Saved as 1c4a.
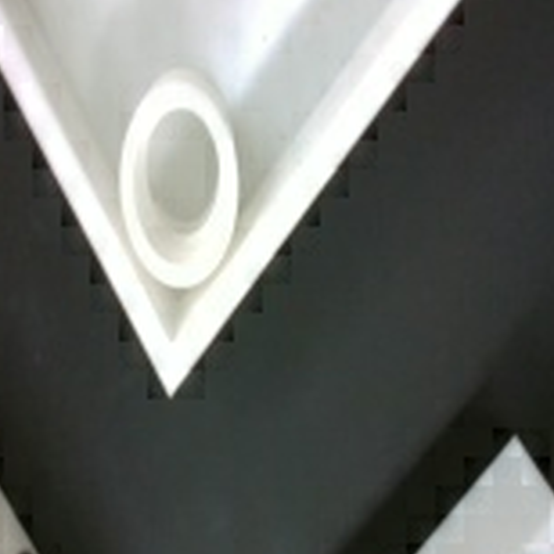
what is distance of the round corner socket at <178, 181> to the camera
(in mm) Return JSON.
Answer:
{"value_mm": 196}
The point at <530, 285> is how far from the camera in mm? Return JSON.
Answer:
{"value_mm": 215}
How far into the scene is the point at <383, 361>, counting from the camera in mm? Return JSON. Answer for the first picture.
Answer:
{"value_mm": 214}
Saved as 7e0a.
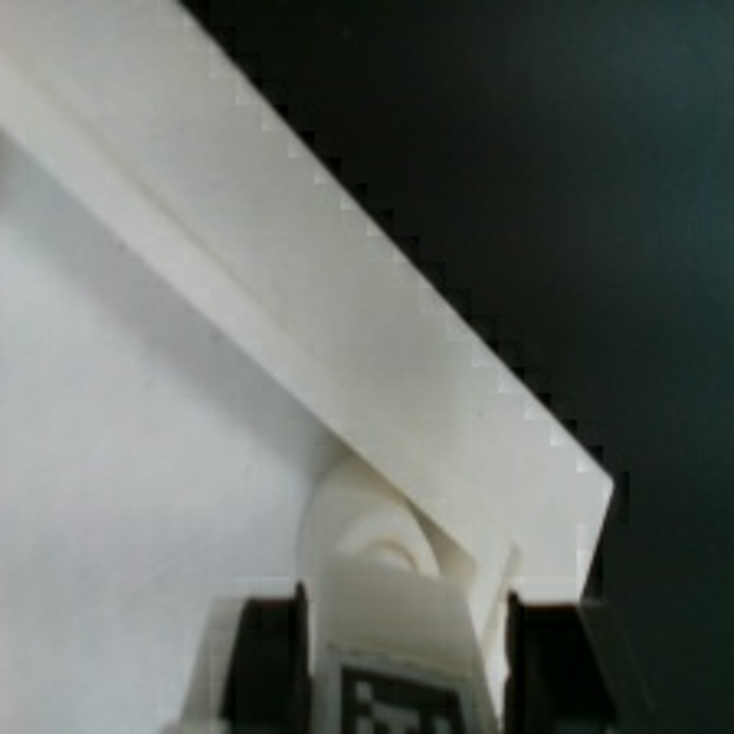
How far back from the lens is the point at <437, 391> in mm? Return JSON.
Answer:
{"value_mm": 119}
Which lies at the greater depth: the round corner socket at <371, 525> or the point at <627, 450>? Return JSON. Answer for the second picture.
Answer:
{"value": "point at <627, 450>"}
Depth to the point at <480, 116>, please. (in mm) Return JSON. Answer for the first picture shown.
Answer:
{"value_mm": 204}
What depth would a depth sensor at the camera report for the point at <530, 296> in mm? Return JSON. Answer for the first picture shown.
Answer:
{"value_mm": 216}
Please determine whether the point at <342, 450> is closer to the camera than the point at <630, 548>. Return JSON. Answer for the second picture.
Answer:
{"value": true}
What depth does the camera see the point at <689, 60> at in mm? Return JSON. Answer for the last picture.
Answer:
{"value_mm": 156}
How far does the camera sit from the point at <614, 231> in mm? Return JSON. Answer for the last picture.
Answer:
{"value_mm": 157}
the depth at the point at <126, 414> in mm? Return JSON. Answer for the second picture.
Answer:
{"value_mm": 128}
